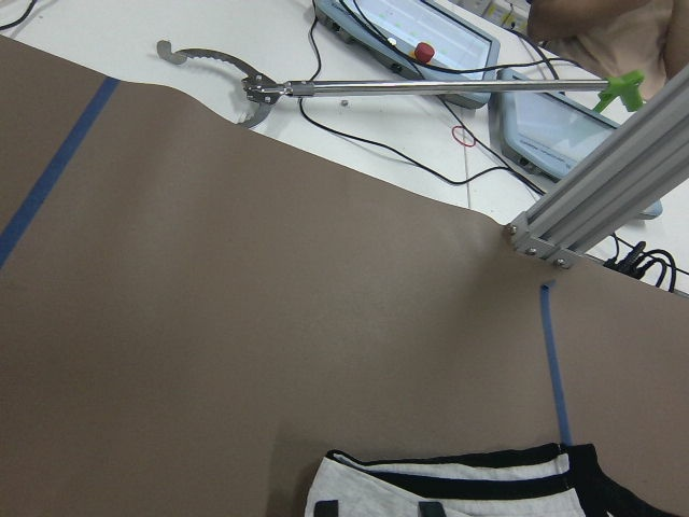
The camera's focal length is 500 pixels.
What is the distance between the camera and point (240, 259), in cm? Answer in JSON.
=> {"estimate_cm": 34.6}
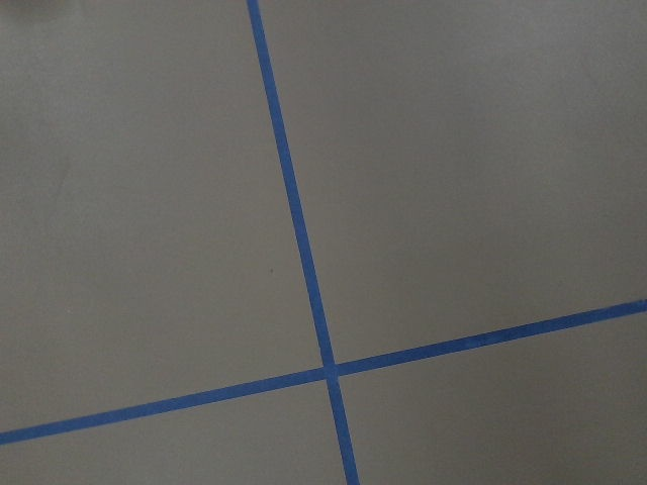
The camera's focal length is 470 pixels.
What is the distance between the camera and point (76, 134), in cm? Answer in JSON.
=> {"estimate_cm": 42.3}
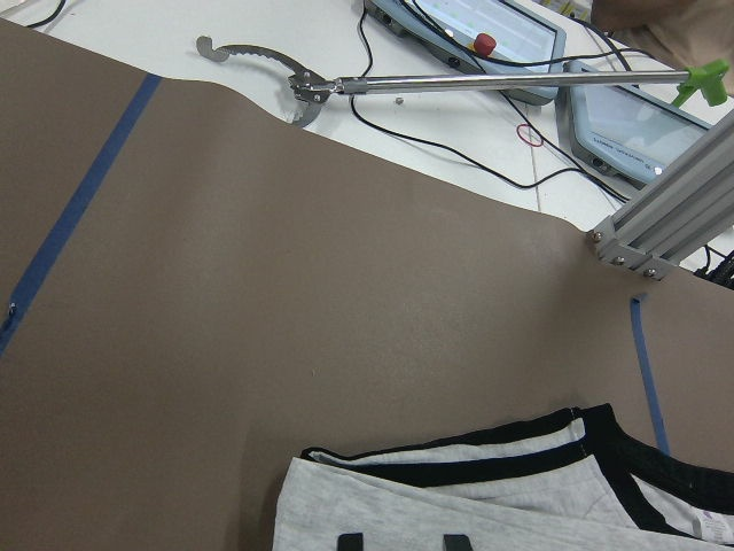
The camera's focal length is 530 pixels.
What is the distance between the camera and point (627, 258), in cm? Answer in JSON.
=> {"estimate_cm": 43.7}
